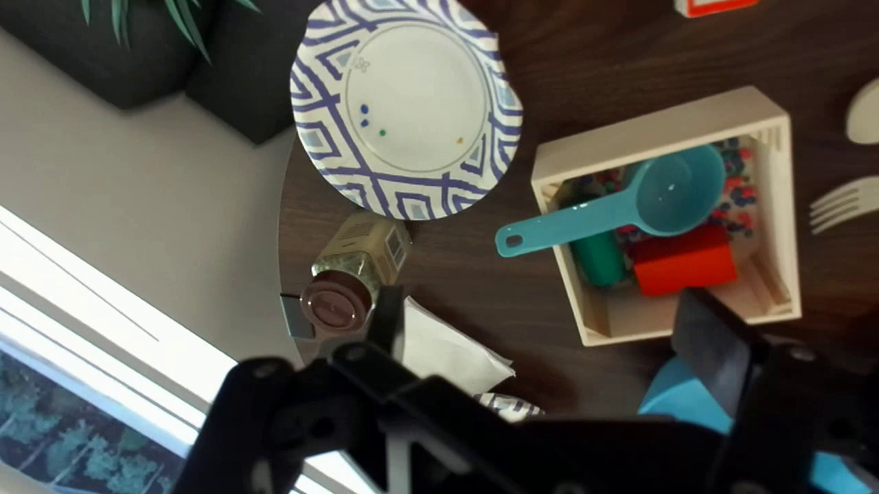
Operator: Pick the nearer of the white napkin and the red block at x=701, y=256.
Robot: The red block
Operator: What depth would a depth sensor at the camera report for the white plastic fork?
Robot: 0.316 meters
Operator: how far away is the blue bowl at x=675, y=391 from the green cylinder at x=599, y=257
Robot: 0.112 meters
